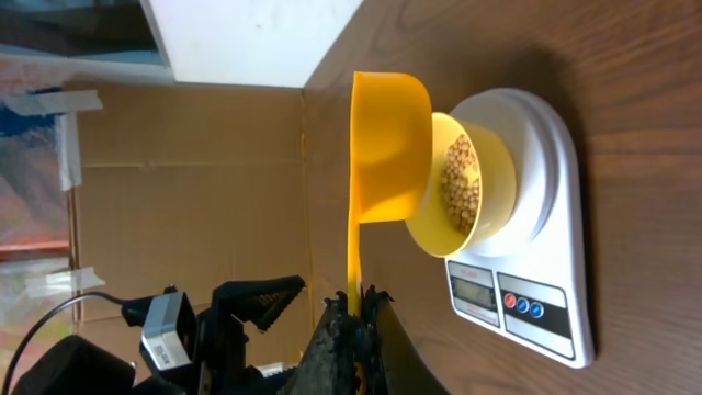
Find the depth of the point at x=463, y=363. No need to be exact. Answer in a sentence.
The distance between the lens and the point at x=463, y=363 is 40 centimetres.
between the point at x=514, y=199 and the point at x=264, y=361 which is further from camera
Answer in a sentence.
Seen from the camera, of the point at x=514, y=199 and the point at x=264, y=361 the further one is the point at x=264, y=361.
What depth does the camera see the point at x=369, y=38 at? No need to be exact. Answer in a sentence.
Looking through the camera, the point at x=369, y=38 is about 60 centimetres away.
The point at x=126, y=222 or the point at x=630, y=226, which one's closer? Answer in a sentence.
In this photo, of the point at x=630, y=226 and the point at x=126, y=222, the one closer to the camera is the point at x=630, y=226.
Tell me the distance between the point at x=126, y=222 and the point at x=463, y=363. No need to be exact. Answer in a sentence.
The vector from the point at x=126, y=222 to the point at x=463, y=363 has a length of 87 centimetres.
